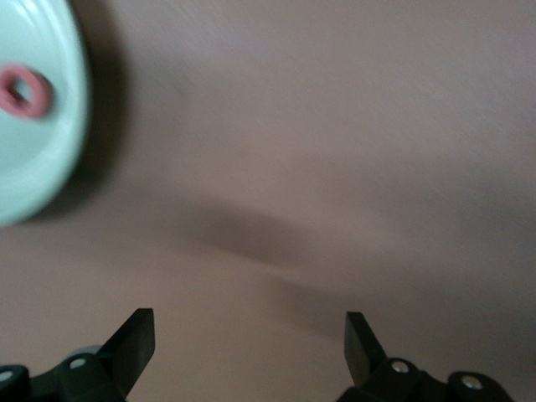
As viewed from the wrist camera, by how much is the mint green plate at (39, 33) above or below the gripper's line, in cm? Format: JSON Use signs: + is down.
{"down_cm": -16.1}
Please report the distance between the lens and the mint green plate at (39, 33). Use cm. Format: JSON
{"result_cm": 19.2}
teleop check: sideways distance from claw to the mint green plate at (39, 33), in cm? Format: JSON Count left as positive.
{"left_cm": 12.7}
